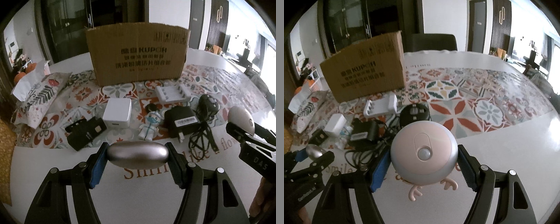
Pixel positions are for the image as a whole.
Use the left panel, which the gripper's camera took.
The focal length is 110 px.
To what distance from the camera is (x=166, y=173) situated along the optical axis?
0.13 metres

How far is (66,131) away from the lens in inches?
7.03

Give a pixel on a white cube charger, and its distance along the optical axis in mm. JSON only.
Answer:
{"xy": [117, 112], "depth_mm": 175}

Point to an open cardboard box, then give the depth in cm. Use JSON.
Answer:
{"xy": [138, 55], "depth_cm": 19.8}

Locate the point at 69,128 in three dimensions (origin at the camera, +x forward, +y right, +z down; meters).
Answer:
(0.166, -0.122, 0.020)

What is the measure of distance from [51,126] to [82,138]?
117mm

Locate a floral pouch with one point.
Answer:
[39, 98]

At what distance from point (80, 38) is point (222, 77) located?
1.63 metres

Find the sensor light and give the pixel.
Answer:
(240, 119)

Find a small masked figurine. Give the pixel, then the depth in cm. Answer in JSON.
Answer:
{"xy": [150, 124], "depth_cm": 16.2}

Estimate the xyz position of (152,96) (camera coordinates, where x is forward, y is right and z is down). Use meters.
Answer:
(0.230, 0.036, -0.046)

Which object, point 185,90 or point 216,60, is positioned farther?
point 216,60

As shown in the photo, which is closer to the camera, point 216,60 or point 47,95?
point 47,95

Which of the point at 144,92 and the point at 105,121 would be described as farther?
the point at 144,92

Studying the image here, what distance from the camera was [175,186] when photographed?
12.1 cm

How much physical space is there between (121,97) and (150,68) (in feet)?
0.31

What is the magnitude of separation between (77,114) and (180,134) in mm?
203

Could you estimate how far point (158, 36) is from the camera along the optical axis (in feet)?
0.54

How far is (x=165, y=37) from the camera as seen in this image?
0.17 metres

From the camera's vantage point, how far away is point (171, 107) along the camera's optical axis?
8.26 inches

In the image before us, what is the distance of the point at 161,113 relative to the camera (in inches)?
7.90

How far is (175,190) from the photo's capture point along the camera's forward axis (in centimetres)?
11.7

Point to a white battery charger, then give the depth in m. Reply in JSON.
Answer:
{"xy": [172, 94], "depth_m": 0.221}
